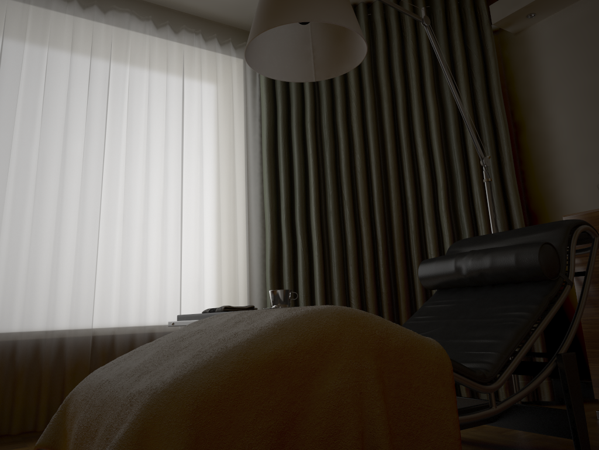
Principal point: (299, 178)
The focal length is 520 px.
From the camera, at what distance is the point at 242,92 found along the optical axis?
11.3 ft

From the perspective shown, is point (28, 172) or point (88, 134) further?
point (88, 134)

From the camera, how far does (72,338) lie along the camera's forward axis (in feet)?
8.22

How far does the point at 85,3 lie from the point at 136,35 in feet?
1.13

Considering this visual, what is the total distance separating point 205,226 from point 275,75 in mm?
1297

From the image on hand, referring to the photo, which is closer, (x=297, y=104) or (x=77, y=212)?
(x=77, y=212)

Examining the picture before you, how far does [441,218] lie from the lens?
119 inches

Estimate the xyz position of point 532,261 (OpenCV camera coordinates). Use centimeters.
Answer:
(79, 28, 175)

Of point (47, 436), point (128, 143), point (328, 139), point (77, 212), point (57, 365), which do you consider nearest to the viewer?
point (47, 436)

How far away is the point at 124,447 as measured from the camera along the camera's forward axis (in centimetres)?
89

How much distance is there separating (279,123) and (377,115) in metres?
0.62

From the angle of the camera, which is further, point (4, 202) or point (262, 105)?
point (262, 105)

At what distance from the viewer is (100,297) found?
267cm

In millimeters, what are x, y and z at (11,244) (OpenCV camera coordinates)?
(-1384, 317, 2482)

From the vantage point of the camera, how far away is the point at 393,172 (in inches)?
123

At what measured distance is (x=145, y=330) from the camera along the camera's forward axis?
2.72 metres

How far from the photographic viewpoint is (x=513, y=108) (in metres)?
3.26

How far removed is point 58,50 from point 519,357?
8.77 ft

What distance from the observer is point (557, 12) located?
307 centimetres

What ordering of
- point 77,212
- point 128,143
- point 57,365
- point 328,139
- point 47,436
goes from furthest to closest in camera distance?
point 328,139 > point 128,143 > point 77,212 > point 57,365 > point 47,436

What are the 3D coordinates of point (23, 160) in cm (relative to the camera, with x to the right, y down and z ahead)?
(-139, -9, 259)

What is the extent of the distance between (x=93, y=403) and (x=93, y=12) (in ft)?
8.09

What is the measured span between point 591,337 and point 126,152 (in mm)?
2493
